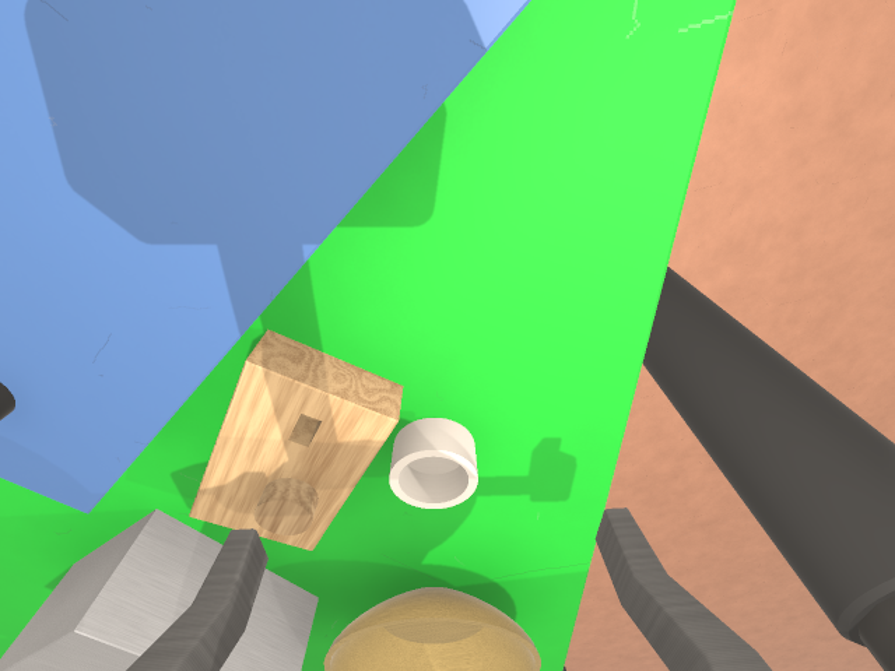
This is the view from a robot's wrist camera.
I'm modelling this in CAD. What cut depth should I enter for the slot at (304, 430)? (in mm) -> 12
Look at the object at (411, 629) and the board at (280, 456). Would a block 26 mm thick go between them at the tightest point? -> Yes.
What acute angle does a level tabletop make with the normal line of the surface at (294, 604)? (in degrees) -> 0
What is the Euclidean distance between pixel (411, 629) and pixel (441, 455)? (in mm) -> 151
